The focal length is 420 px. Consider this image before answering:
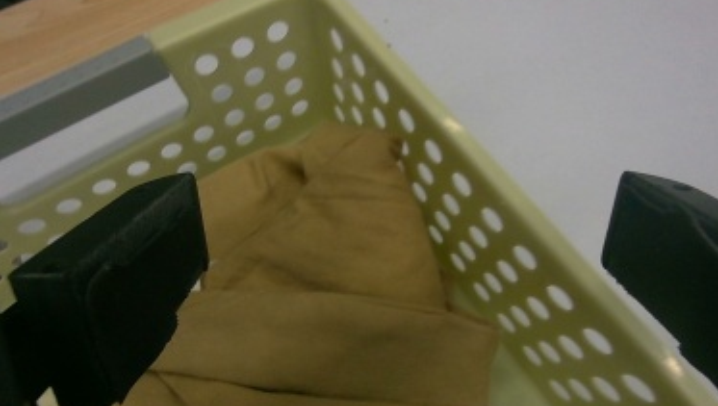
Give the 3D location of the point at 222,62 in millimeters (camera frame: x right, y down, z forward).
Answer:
(-53, -54, 163)

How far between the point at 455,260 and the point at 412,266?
33 millimetres

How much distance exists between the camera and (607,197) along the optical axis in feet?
0.684

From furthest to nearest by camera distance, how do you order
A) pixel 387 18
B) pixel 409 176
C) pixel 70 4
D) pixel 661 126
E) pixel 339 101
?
pixel 70 4
pixel 387 18
pixel 661 126
pixel 339 101
pixel 409 176

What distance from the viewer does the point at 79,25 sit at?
290 millimetres

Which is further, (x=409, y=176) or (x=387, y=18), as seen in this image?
(x=387, y=18)

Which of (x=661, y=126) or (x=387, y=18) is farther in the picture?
(x=387, y=18)

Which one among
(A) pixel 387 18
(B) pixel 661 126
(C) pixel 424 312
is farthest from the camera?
(A) pixel 387 18

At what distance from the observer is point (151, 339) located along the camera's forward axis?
0.232ft

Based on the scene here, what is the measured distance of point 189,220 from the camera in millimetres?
83

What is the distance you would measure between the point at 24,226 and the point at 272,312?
0.349 ft

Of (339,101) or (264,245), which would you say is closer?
(264,245)

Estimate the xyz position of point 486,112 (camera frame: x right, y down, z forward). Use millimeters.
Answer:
(71, -51, 231)

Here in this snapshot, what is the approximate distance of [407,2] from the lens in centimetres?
26.5

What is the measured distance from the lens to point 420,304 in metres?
0.145

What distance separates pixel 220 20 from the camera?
0.494 feet

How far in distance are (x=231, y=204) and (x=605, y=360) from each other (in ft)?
0.495

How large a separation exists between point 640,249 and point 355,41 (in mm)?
111

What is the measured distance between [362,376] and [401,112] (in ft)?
0.311

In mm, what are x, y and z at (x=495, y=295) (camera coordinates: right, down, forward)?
(52, 35, 156)

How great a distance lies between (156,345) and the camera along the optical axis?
0.072 meters

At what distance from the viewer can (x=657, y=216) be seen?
7.3 cm

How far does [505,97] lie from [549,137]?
0.034 metres
